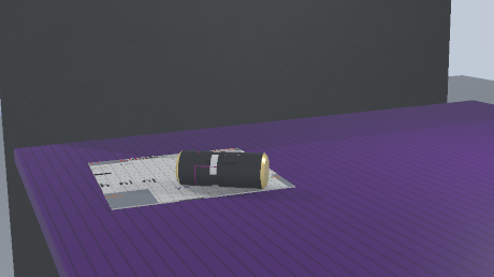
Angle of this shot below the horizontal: 13°
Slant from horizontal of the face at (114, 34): 90°
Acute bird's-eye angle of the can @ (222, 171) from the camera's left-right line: 11°
